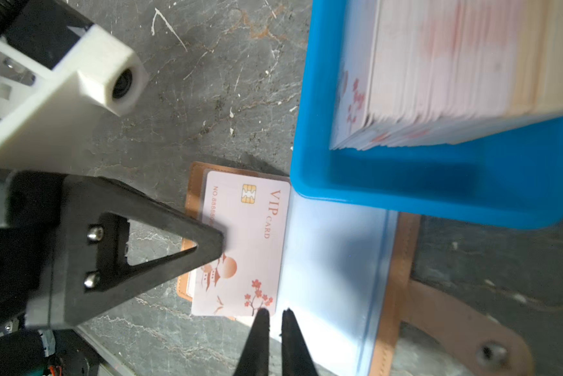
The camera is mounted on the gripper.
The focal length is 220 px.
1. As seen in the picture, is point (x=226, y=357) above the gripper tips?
No.
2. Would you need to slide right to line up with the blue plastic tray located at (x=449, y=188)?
Yes.
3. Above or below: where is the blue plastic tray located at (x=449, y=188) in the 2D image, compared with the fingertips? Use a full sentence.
In the 2D image, the blue plastic tray located at (x=449, y=188) is above the fingertips.
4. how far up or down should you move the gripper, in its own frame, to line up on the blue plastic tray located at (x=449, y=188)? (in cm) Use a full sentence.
The up/down offset of the blue plastic tray located at (x=449, y=188) from the tool axis, in the gripper's frame, is 4.0 cm up.
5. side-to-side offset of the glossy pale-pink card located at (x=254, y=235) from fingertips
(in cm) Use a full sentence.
The TCP must translate sideways to align with the glossy pale-pink card located at (x=254, y=235), by 1.7 cm to the left.
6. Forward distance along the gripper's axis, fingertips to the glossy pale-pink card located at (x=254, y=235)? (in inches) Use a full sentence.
The forward distance from the fingertips along the gripper's pointing direction to the glossy pale-pink card located at (x=254, y=235) is 2.2 in.
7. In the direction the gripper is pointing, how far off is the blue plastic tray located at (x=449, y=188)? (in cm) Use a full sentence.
The approach-axis offset between the TCP and the blue plastic tray located at (x=449, y=188) is 4.2 cm.
